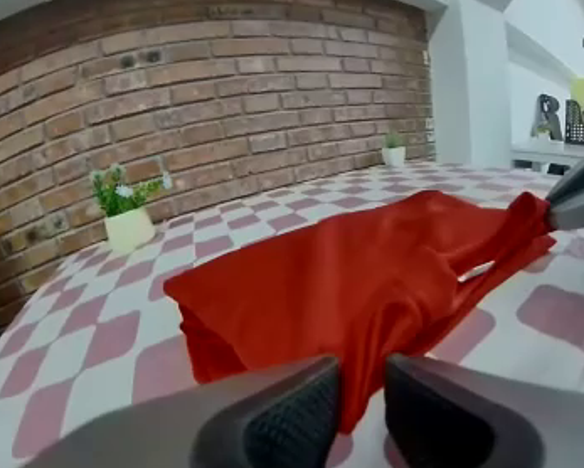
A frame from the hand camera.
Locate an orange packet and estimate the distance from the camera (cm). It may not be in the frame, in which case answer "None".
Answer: None
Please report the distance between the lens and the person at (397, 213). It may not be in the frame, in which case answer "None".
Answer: None
How much distance separates the camera from the spot at (504, 41)?
Answer: 77.7 centimetres
